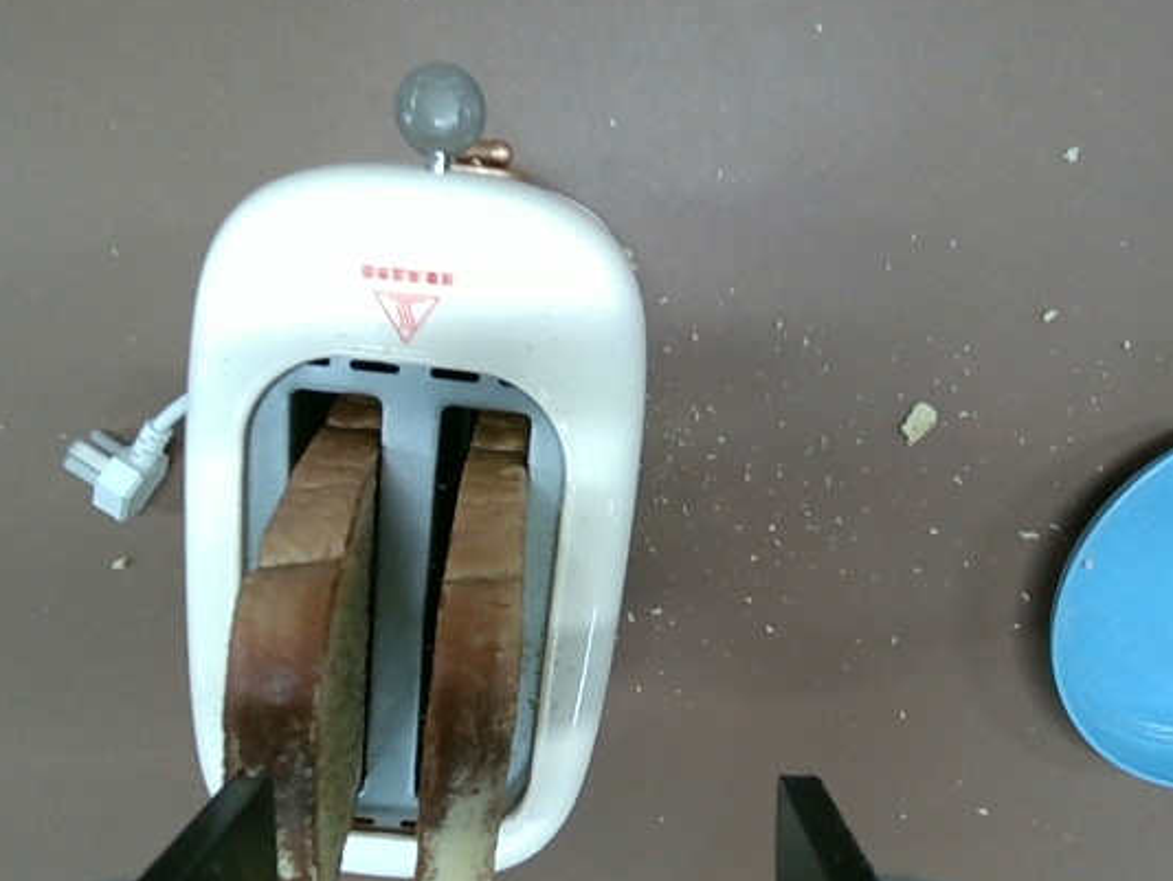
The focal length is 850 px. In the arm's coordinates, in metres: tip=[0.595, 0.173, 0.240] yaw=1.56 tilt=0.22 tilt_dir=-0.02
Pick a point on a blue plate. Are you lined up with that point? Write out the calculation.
Blue plate: at (1169, 594)
Going straight down, the gripper lands at: (546, 601)
Gap right in the picture ≈ 0.302 m
Gap up in the picture ≈ -0.081 m
Picture right, in the arm's axes = (cos(yaw), sin(yaw)) = (cos(1.56), sin(1.56)) = (0.011, 1.000)
Picture up, in the arm's axes = (-sin(yaw), cos(yaw)) = (-1.000, 0.011)
Move = gap right · picture right + gap up · picture up = 0.302 · (0.011, 1.000) + (-0.081) · (-1.000, 0.011) = (0.084, 0.301) m
Target = tip + move = (0.595, 0.173) + (0.084, 0.301) = (0.679, 0.474) m
Distance to move = √(0.084² + 0.301²) = 0.313 m
Lined up (within 0.02 m)? 0.313 ≥ 0.02, so no
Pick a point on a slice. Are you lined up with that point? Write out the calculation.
Slice: at (475, 677)
Going straight down, the gripper lands at: (546, 601)
Gap right in the picture ≈ -0.011 m
Gap up in the picture ≈ 0.017 m, after correcting for the viewing angle (in raw pixels, the point is below the landing spot)
Picture right, in the arm's axes = (cos(yaw), sin(yaw)) = (cos(1.56), sin(1.56)) = (0.011, 1.000)
Picture up, in the arm's axes = (-sin(yaw), cos(yaw)) = (-1.000, 0.011)
Move = gap right · picture right + gap up · picture up = -0.011 · (0.011, 1.000) + 0.017 · (-1.000, 0.011) = (-0.017, -0.011) m
Target = tip + move = (0.595, 0.173) + (-0.017, -0.011) = (0.578, 0.162) m
Distance to move = √((-0.017)² + (-0.011)²) = 0.02025 m
Lined up (within 0.02 m)? 0.02025 ≥ 0.02, so no
